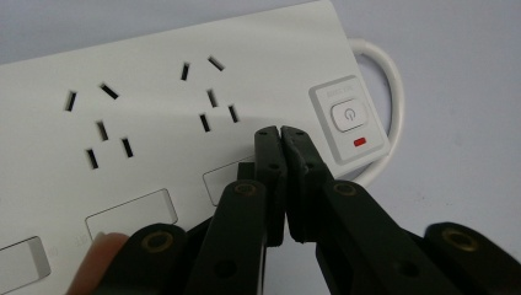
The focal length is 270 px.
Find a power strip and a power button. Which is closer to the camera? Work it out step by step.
Power strip: at (133, 114), depth ≈ 10.4 cm
Power button: at (348, 112), depth ≈ 12.5 cm
Depths: 10.4 < 12.5
Closer: power strip
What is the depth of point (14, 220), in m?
0.090
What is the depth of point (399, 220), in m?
0.153
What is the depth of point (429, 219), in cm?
15.8
